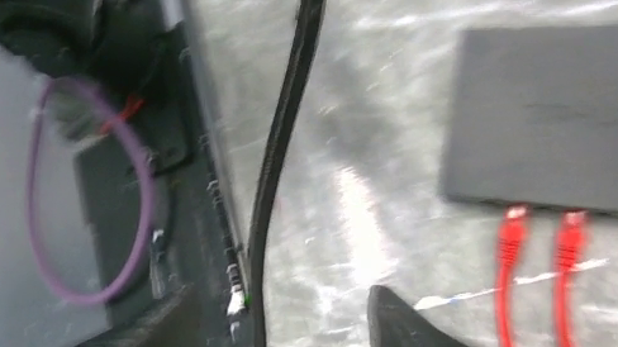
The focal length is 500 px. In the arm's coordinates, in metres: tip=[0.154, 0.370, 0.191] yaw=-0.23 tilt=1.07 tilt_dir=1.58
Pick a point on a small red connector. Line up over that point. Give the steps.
Small red connector: at (513, 226)
Where the gripper would land: (410, 303)
Offset right in the image ~ 0.062 m
Offset up in the image ~ 0.041 m
Image right, in the arm's axes = (cos(yaw), sin(yaw)) = (cos(-0.23), sin(-0.23)) = (0.974, -0.228)
Image up, in the arm's axes = (-sin(yaw), cos(yaw)) = (0.228, 0.974)
Move = offset right * image right + offset up * image up = 0.062 * (0.974, -0.228) + 0.041 * (0.228, 0.974) = (0.070, 0.026) m
New position = tip + move = (0.154, 0.370) + (0.070, 0.026) = (0.224, 0.396) m
Distance to move = sqrt(0.070**2 + 0.026**2) = 0.075 m
Lined up to begin with (within 0.02 m)? 0.075 >= 0.02, so no
